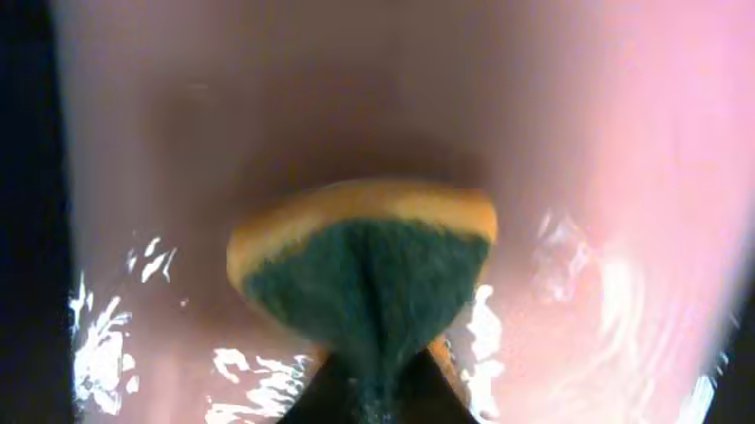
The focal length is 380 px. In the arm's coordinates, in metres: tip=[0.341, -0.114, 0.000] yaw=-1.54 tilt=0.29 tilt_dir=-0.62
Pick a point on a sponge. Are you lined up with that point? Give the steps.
Sponge: at (358, 259)
Going straight down, the gripper lands at: (377, 348)
Error right in the picture ≈ -0.006 m
Error up in the picture ≈ 0.028 m
Picture right, in the arm's axes = (cos(yaw), sin(yaw)) = (cos(-1.54), sin(-1.54)) = (0.031, -1.000)
Picture up, in the arm's axes = (-sin(yaw), cos(yaw)) = (1.000, 0.031)
Move = error right × picture right + error up × picture up = -0.006 × (0.031, -1.000) + 0.028 × (1.000, 0.031) = (0.028, 0.007) m
Goal = tip + move = (0.341, -0.114) + (0.028, 0.007) = (0.369, -0.107) m
Length of the move = √(0.028² + 0.007²) = 0.029 m
Lined up (within 0.02 m)? 0.029 ≥ 0.02, so no
